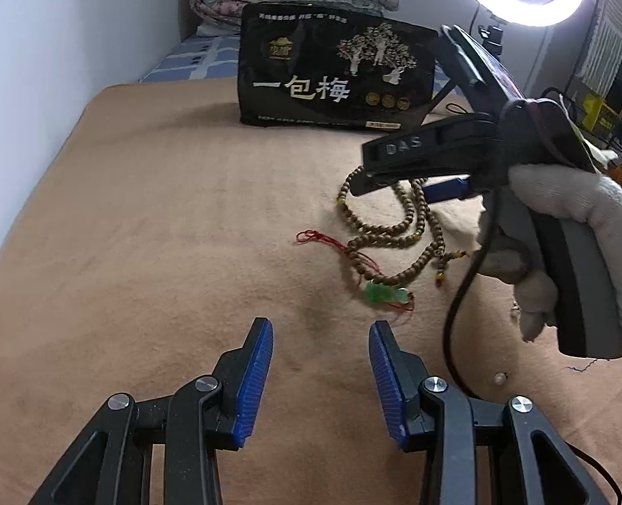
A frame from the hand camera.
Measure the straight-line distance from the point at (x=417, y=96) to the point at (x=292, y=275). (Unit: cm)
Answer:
It's about 28.0 cm.
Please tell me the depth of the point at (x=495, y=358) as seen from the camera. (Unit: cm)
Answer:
I'd say 17.2 cm.
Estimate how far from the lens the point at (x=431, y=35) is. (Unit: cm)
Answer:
I'd estimate 26.9 cm.
